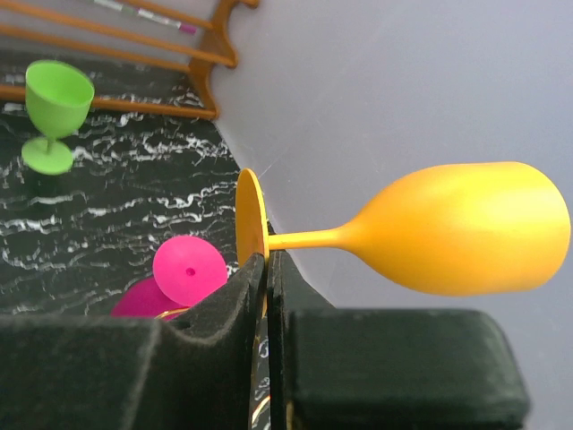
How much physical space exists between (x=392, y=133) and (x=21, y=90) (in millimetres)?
662

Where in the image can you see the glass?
(448, 228)

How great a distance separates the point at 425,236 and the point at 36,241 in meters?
0.572

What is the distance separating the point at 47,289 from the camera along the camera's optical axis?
0.503 metres

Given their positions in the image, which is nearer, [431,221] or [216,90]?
[431,221]

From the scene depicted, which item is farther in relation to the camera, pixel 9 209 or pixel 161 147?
pixel 161 147

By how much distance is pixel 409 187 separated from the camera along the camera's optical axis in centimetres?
18.6

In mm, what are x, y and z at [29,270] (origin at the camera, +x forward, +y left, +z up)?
(503, 371, -75)

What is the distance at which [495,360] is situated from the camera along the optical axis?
0.102 feet

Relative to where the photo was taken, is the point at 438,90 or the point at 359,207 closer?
the point at 438,90

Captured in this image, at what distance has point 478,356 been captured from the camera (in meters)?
0.031

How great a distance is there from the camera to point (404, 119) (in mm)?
623

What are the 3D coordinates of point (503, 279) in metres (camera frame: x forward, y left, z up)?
(0.177, -0.110, -0.031)

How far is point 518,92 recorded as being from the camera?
507 mm

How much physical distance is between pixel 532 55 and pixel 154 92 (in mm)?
751

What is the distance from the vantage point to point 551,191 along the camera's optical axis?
0.174 meters

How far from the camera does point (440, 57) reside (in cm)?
56.7

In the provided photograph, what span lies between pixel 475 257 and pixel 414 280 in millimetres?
32
